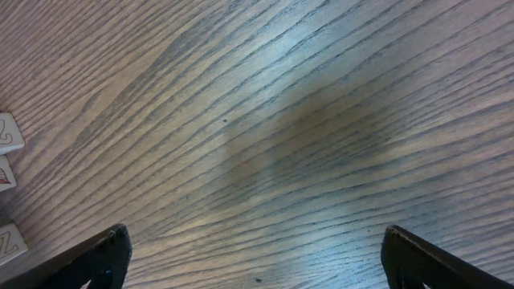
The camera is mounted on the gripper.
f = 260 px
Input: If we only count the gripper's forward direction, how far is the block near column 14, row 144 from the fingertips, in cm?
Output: ~11.9 cm
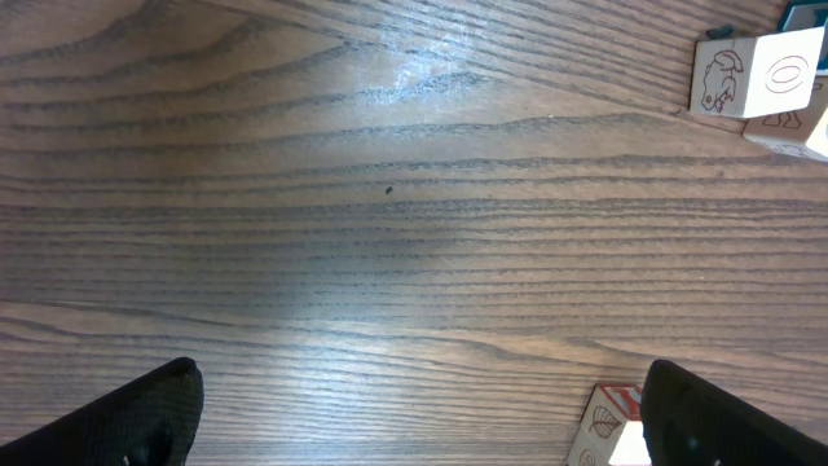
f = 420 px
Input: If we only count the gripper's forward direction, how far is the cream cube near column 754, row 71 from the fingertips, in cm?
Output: ~10.1 cm
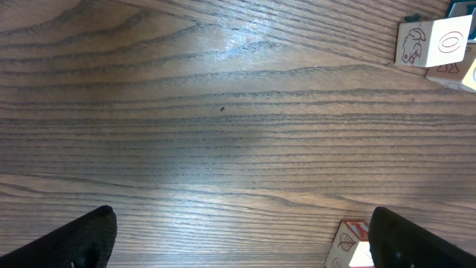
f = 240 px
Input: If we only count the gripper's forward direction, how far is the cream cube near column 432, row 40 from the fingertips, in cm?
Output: ~10.2 cm
